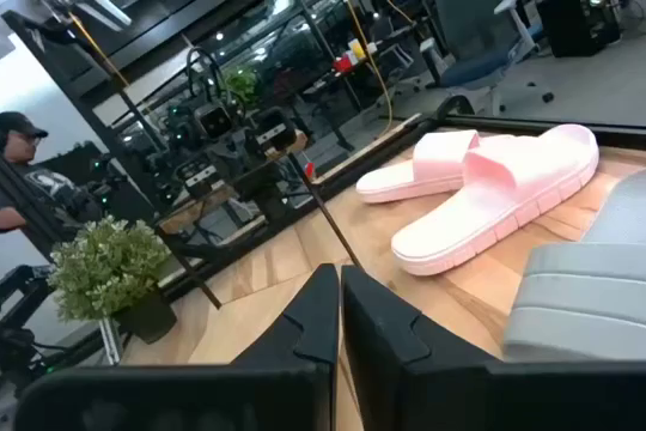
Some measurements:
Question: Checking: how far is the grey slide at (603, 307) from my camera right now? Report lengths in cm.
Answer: about 20.1 centimeters

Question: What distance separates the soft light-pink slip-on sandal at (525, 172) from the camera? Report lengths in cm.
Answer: about 36.9 centimeters

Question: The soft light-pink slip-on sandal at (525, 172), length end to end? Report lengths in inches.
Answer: about 9.4 inches

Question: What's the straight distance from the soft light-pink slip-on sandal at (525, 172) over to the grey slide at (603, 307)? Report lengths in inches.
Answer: about 7.7 inches

